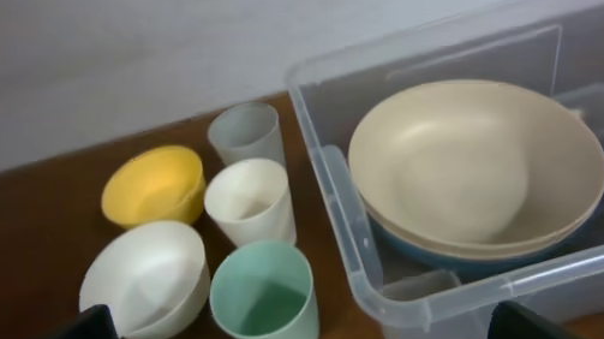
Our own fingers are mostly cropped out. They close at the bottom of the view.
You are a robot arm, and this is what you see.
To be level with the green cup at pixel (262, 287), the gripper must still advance eighteen centimetres.
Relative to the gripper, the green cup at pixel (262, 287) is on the left.
